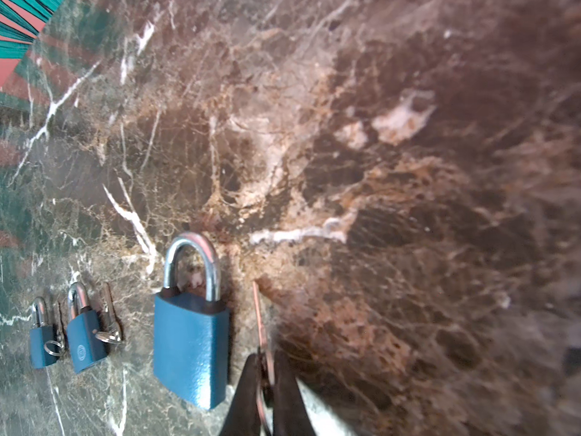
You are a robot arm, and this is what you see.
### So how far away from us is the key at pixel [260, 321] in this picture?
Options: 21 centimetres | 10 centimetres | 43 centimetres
10 centimetres

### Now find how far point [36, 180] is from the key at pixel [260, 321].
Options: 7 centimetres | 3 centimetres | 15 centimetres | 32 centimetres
32 centimetres

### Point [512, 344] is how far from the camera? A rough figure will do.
7 centimetres

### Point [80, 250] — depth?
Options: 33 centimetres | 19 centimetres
19 centimetres

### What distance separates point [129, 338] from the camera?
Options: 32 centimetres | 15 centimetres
15 centimetres

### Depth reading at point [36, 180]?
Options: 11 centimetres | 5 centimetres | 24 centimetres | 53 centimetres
24 centimetres

